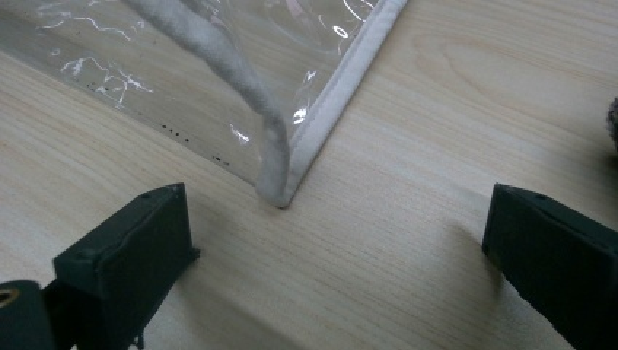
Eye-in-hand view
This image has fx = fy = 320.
### distance from camera to the spot at pixel (86, 169)?
A: 21.3 centimetres
B: 11.1 centimetres
B

### Range to the spot at pixel (273, 153)?
A: 2.7 centimetres
B: 1.4 centimetres
C: 10.8 centimetres
D: 5.4 centimetres
C

### Of the spot at pixel (467, 325) and the spot at pixel (181, 114), which has the smaller depth?
A: the spot at pixel (467, 325)
B: the spot at pixel (181, 114)
A

### Distance of the spot at pixel (456, 204) from the lens?
A: 18.6 centimetres
B: 10.5 centimetres
B

### How far is the spot at pixel (456, 204) away from the spot at pixel (260, 158)?
A: 6.9 centimetres
B: 9.8 centimetres
C: 19.9 centimetres
D: 14.0 centimetres
A

### How far apart, point to point, are the spot at pixel (86, 169) and the spot at pixel (563, 150)?
A: 17.2 centimetres
B: 24.9 centimetres
C: 36.1 centimetres
D: 11.9 centimetres
A

